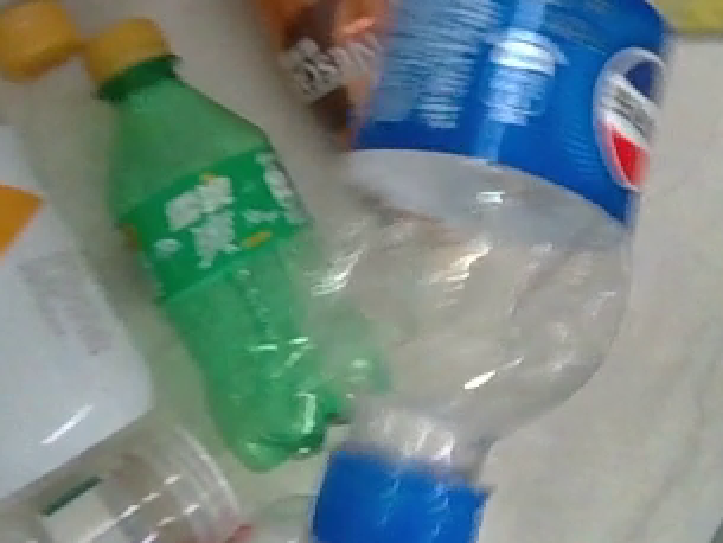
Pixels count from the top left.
Would the spot at (221, 55) be farther from the viewpoint than the spot at (404, 179)? (Y/N)
Y
Depth check: which is nearer the camera, the spot at (558, 515) or the spot at (548, 107)?
spot at (548, 107)
Determine whether the spot at (105, 510) is positioned at a distance of less than 0.49m from the camera. (Y/N)
Y
whether the spot at (413, 193) is farther from the viewer than the spot at (3, 354)
(Y/N)
N
